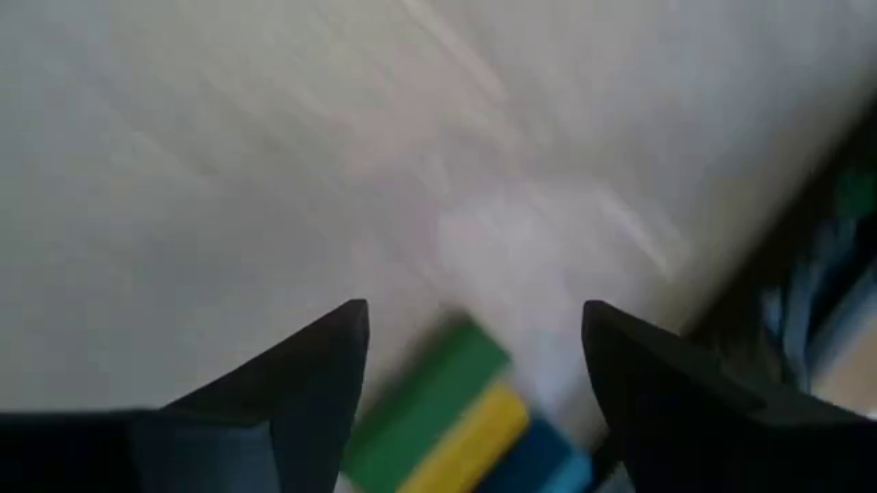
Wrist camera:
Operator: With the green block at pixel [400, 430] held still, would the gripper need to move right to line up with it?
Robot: No
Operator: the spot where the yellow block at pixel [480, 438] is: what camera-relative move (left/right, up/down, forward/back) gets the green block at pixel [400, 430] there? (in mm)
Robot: right: 32, then down: 8, then forward: 10
